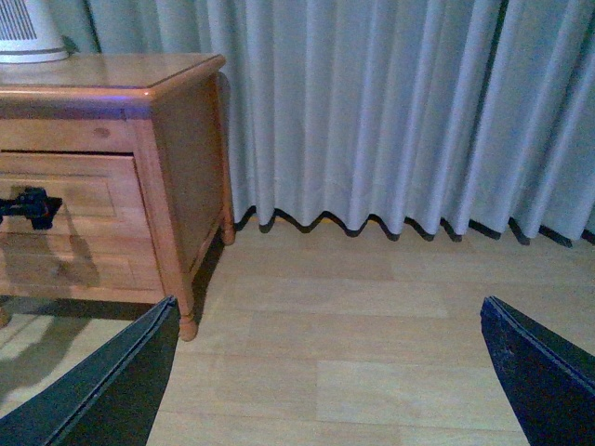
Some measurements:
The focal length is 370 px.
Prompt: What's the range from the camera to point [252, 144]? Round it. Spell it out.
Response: one hundred centimetres

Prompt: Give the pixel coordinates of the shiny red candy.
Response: not visible

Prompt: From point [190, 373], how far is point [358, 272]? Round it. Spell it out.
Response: forty-eight centimetres

